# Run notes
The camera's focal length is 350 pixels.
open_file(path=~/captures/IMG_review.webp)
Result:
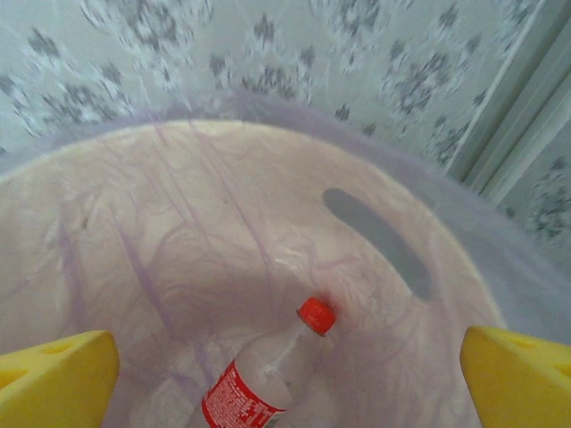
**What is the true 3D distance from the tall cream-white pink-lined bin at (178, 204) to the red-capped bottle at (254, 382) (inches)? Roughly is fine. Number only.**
6

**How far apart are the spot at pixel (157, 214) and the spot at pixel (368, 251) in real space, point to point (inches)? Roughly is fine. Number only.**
6

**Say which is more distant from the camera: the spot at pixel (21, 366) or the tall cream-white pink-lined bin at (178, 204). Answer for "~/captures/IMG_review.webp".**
tall cream-white pink-lined bin at (178, 204)

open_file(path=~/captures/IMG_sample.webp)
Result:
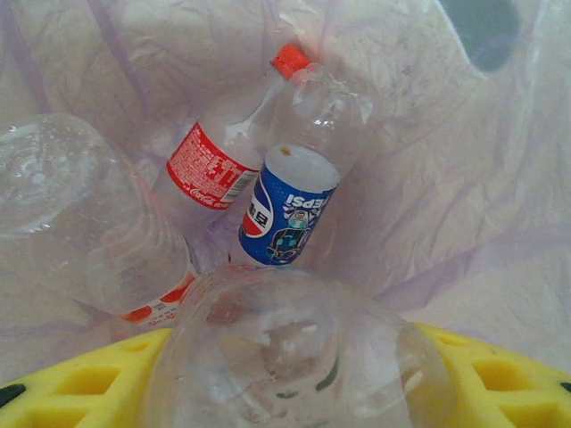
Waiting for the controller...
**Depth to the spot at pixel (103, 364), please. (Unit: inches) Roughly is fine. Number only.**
3

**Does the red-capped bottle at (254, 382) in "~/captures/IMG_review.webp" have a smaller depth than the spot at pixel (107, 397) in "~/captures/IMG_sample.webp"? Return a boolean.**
False

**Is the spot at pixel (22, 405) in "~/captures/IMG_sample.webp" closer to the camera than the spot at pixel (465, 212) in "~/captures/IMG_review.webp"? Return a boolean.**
True

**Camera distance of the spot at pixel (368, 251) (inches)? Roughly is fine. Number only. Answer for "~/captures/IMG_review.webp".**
9

